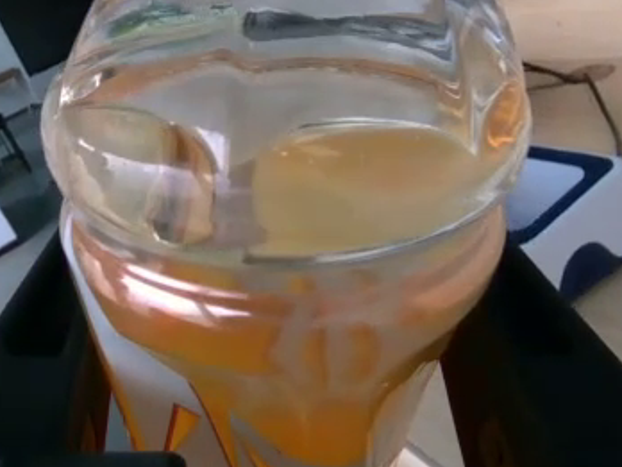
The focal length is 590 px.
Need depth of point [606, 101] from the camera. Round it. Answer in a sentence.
The z-distance from the camera to point [606, 101] is 62 centimeters.
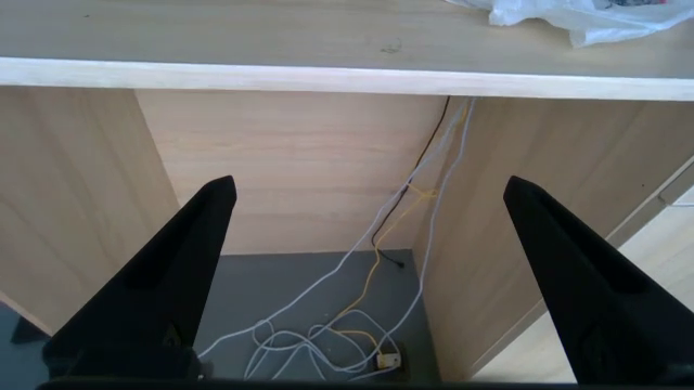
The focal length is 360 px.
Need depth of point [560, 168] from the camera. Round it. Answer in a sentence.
The z-distance from the camera to point [560, 168] is 59 centimeters.
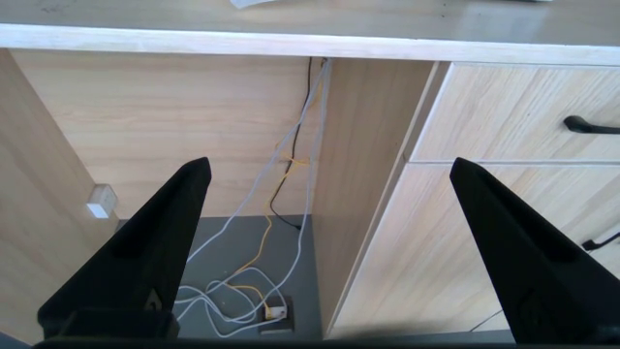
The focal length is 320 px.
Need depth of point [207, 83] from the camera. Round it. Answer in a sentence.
The z-distance from the camera to point [207, 83] is 86 centimeters.
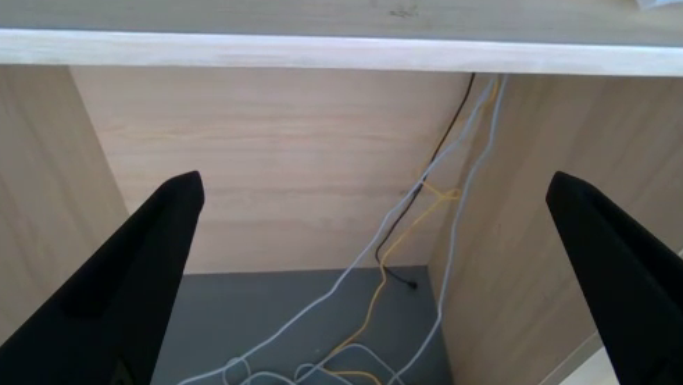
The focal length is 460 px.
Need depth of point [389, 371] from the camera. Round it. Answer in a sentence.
The z-distance from the camera to point [389, 371] is 113 centimeters.
